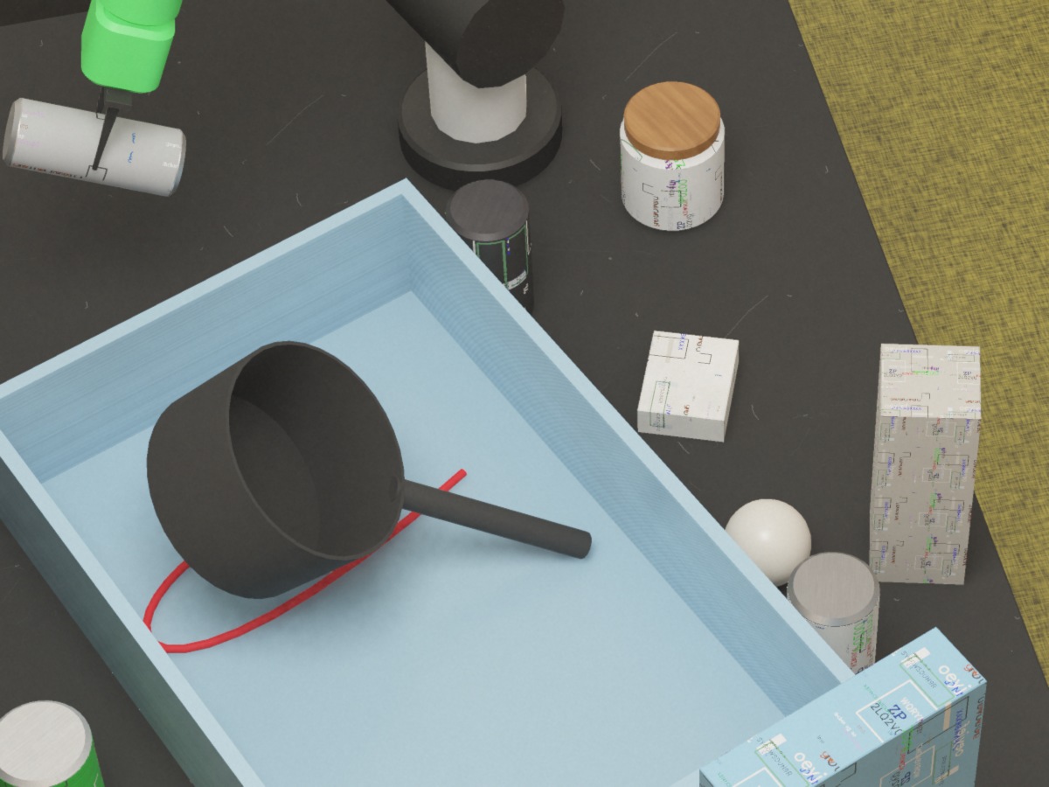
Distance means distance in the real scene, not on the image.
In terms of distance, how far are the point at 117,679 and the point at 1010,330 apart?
4.700 feet

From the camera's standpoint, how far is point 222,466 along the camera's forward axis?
2.389 metres

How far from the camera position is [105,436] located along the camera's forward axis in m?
2.660

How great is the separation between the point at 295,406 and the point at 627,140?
0.398 meters

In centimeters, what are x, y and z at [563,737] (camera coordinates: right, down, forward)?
(2.9, 25.3, 248.2)

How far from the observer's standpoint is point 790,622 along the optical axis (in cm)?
239.7

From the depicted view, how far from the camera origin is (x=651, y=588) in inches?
100.96

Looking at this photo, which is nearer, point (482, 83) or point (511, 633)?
point (511, 633)

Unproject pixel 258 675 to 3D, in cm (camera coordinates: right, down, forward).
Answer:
(-20.0, 21.2, 252.7)

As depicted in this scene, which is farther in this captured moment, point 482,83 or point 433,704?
point 482,83

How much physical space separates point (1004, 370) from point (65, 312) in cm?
124.0

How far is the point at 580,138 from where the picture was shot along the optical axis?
113.07 inches

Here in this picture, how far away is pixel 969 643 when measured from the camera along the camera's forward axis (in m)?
2.525

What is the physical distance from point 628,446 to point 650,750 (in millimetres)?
225

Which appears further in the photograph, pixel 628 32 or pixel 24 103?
pixel 628 32

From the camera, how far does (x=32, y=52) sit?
2.963 meters

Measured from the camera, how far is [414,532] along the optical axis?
260.8 centimetres
